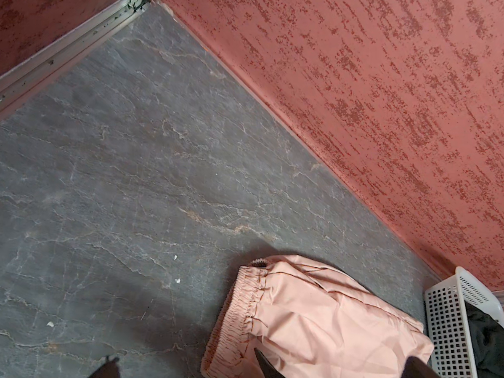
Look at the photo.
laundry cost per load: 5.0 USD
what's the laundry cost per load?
The laundry cost is 5.0 USD per load.
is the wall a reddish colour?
Yes, it's reddish.
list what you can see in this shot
A pink garment with an elastic waistband, a white basket with dark fabric in it, a grey marbled floor, a reddish wall and parts of the gripper at the bottom edge.
fingertips to the pink shorts at (332, 355) under 90 centimetres? Answer yes or no.
Yes
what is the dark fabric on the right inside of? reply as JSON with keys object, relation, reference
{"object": "dark fabric", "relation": "in", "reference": "white basket"}
